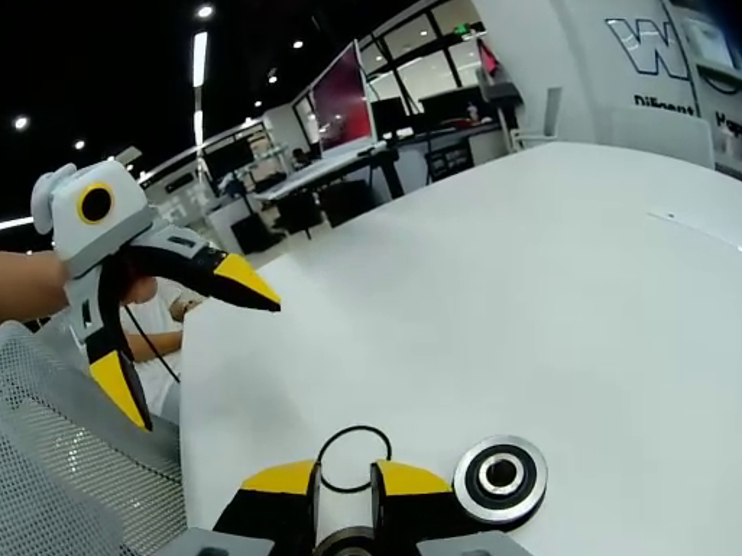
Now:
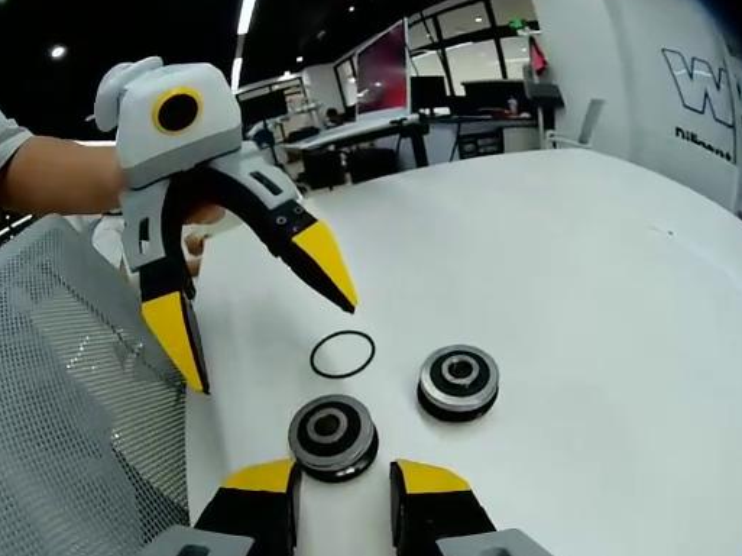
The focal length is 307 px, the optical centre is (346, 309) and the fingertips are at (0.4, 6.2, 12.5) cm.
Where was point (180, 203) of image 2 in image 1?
[116, 283]
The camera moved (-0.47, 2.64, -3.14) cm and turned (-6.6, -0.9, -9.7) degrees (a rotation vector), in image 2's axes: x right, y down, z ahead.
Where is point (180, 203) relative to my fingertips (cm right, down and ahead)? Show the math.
Match in image 1: (116, 283)
Lens distortion: too large to triangulate
Depth by eye ~ 16.9 cm
Right of the camera ~ -10.7 cm
Down from the camera ~ -6.9 cm
Offset = (right, down, depth) - fingertips = (-10.7, -6.9, 16.9) - (0.4, 6.2, 12.5) = (-11.1, -13.1, 4.4) cm
Between the fingers? no
